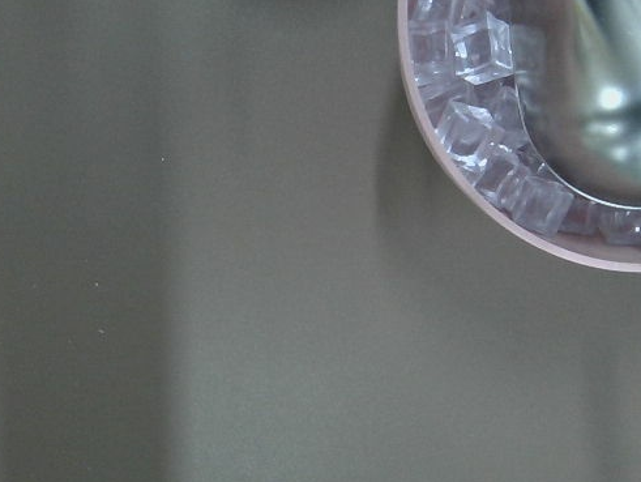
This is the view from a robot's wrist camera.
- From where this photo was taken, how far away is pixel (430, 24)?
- 10.5 in
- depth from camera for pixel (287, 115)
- 12.7 in
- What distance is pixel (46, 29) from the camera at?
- 12.3 in
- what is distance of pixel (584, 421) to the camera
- 13.5 in
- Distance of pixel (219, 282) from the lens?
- 12.8 in
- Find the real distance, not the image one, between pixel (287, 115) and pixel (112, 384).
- 6.8 in
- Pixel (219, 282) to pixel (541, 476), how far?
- 8.3 in
